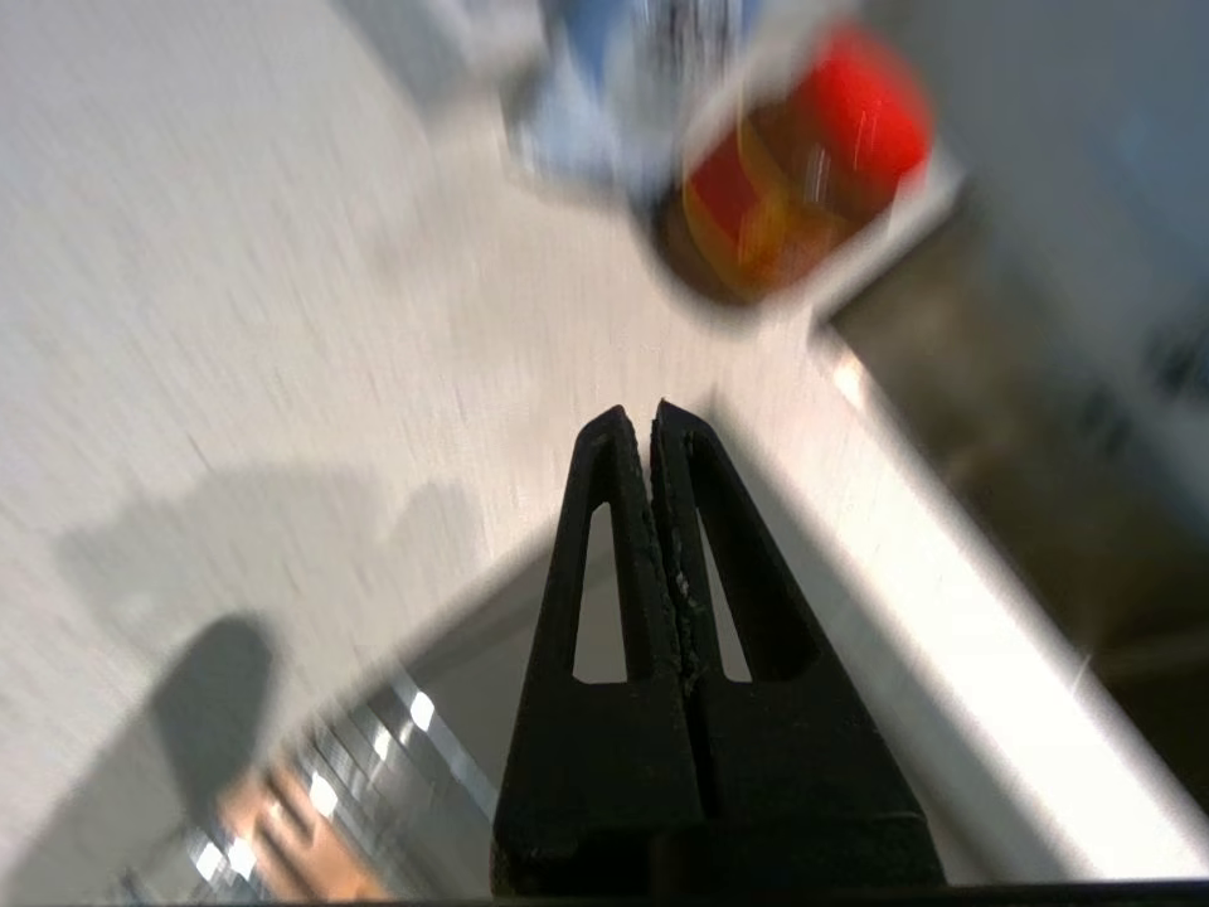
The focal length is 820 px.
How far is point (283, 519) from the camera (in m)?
0.25
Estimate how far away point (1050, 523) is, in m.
0.83
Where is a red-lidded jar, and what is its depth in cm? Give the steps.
Location: (776, 197)
Edge pixels: (741, 117), (853, 236)
Span in pixels = sqrt((853 - 741)^2 + (236 - 117)^2) = 163 px
True span ≈ 7.1 cm
Depth = focal length * true span / span in pixels = 820 * 7.1 / 163 = 35.7 cm
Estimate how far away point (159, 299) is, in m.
0.26
